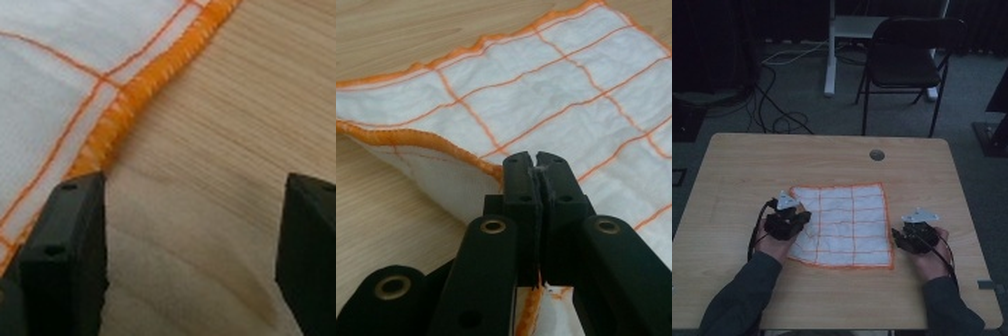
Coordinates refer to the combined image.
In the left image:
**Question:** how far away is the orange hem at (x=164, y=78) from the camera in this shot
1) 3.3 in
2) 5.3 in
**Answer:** 2) 5.3 in

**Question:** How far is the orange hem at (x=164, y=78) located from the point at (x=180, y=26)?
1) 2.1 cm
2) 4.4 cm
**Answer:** 1) 2.1 cm

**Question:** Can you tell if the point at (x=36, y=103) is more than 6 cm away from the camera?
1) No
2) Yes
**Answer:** 2) Yes

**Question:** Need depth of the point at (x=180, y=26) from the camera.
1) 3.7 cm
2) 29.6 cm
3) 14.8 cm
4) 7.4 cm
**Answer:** 3) 14.8 cm

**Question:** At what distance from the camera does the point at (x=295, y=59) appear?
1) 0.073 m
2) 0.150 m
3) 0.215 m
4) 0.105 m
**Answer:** 2) 0.150 m

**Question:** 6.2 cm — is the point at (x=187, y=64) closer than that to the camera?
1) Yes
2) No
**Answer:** 2) No

